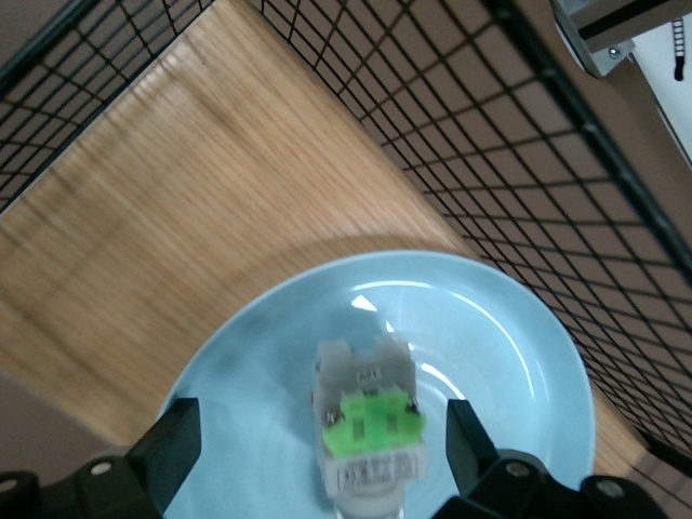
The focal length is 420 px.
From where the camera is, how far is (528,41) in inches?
2.86

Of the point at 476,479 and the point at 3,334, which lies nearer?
the point at 476,479

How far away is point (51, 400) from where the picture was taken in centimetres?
15.0

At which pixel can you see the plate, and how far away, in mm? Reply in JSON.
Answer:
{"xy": [508, 357], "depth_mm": 183}

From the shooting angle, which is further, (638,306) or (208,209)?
(208,209)

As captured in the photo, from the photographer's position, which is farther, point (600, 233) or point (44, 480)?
point (44, 480)

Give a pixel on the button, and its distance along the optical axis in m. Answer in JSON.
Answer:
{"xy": [368, 433], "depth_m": 0.143}

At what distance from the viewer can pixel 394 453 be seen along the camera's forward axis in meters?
0.147

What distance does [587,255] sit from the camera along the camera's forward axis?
0.377ft

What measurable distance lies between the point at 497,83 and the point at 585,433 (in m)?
0.165

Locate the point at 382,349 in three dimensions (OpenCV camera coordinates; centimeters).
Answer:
(1.2, 3.1, 15.3)

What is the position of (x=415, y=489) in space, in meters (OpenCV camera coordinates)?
(0.030, 0.101, 0.187)

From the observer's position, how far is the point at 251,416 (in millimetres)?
167

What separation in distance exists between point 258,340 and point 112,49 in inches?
4.23

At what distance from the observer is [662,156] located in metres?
0.384

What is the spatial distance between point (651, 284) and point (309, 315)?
110 mm

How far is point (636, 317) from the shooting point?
0.398 feet

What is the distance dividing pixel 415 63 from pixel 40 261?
0.137 meters

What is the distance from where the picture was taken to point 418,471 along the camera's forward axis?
15.0 centimetres
